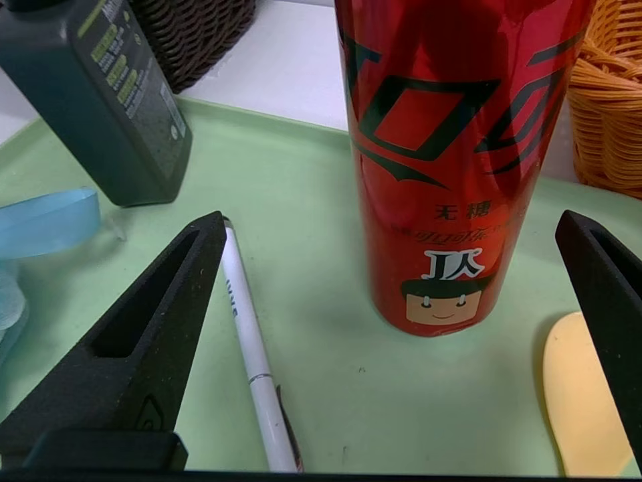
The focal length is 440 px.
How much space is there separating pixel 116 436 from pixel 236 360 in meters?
0.13

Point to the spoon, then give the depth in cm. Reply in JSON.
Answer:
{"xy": [580, 395], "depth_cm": 14.9}

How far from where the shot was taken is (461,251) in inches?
5.05

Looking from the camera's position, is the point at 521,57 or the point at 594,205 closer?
the point at 521,57

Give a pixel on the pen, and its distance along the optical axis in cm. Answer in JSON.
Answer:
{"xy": [248, 322], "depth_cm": 19.0}

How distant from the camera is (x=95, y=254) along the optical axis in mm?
236

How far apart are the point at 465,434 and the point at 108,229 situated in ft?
0.68

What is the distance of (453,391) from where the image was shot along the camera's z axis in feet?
0.55

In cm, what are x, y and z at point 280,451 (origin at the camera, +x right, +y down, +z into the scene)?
(-1.4, 7.5, 15.5)

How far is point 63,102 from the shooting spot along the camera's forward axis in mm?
190

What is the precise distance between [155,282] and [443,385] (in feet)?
0.40

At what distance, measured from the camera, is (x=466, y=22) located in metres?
0.08

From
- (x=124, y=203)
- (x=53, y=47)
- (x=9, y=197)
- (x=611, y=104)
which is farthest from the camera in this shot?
(x=9, y=197)

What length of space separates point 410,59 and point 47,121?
0.585 ft

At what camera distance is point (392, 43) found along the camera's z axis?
84 millimetres

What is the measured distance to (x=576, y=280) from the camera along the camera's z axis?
111mm

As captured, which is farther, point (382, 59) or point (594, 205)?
point (594, 205)

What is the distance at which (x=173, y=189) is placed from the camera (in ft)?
0.82

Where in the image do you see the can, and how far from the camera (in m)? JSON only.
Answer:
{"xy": [455, 168], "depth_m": 0.103}

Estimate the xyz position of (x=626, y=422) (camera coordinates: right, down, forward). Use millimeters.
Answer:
(65, 38, 86)
